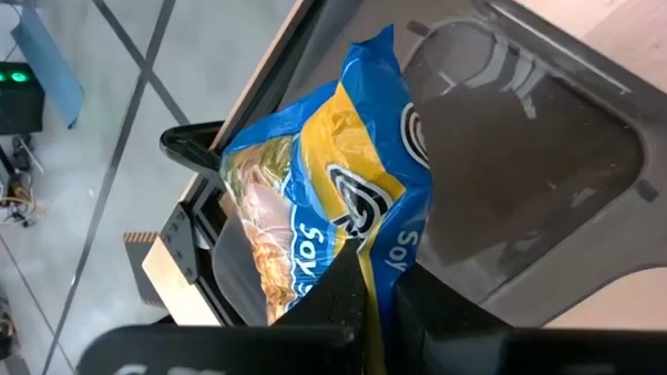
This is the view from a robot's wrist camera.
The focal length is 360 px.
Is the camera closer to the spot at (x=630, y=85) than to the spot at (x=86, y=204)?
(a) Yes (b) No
(a)

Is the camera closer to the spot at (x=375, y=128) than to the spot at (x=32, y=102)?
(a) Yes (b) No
(a)

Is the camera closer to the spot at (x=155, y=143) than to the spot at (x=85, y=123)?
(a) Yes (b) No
(a)

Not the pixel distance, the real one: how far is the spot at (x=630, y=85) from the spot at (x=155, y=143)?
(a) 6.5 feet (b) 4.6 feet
(a)

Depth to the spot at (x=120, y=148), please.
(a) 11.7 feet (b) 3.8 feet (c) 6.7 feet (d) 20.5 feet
(c)

